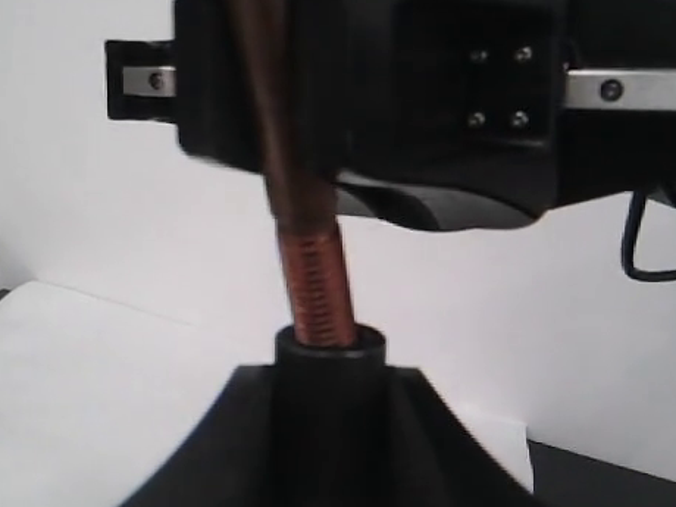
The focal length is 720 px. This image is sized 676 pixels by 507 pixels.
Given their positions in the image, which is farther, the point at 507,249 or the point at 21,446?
the point at 507,249

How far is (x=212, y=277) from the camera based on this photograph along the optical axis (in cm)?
74.8

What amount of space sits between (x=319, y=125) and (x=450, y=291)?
2.036 feet

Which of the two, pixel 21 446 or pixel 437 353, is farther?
pixel 437 353

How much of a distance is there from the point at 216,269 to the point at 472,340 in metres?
0.267

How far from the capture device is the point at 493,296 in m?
0.700

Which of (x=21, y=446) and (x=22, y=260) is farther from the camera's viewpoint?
(x=22, y=260)

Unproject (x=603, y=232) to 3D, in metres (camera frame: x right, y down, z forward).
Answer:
(0.239, -0.019, 0.663)

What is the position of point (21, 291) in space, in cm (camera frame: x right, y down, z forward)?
(-33.3, 4.0, 76.1)

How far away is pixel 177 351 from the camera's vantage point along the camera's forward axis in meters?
0.717

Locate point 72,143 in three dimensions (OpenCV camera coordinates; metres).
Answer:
(-0.268, -0.112, 0.727)

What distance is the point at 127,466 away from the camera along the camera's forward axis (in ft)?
1.816

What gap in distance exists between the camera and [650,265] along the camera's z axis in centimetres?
66.2

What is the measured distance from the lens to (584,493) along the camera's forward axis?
2.231 feet

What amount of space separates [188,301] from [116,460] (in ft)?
0.755

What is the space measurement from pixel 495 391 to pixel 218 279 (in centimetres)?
30.1

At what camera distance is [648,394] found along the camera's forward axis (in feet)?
2.308

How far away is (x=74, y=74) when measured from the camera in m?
0.703

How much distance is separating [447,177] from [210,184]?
61.3cm

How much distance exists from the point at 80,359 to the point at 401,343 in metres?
0.308

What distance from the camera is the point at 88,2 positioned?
0.678m
